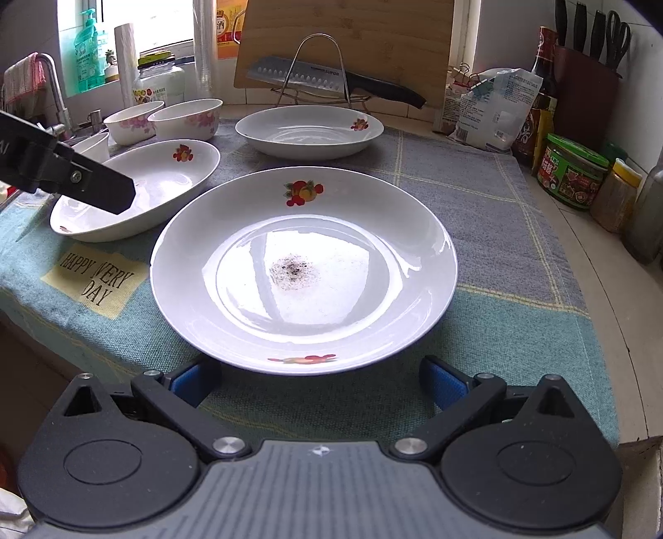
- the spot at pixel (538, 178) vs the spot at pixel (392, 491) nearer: spot at pixel (392, 491)
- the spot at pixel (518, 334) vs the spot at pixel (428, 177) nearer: spot at pixel (518, 334)
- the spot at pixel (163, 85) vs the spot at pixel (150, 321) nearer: spot at pixel (150, 321)
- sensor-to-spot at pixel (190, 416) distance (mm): 65
